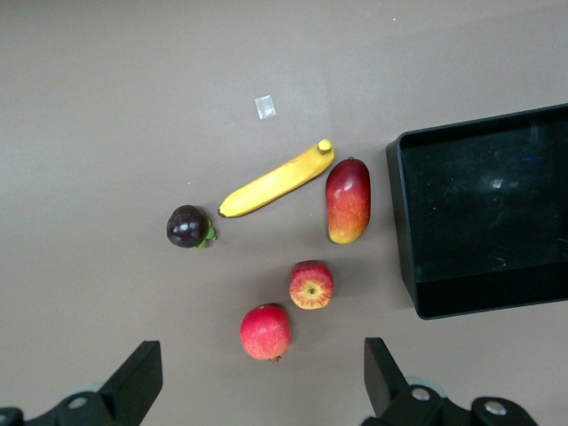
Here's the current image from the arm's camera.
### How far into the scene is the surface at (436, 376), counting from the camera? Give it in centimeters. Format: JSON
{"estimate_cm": 56.4}

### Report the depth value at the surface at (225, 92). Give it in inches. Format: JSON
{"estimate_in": 19.7}

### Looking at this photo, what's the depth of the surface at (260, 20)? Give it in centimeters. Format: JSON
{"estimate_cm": 48.1}

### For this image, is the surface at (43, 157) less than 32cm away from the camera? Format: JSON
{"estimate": false}

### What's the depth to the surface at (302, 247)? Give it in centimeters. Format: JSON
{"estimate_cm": 53.7}

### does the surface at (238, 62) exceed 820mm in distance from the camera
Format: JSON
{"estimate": false}

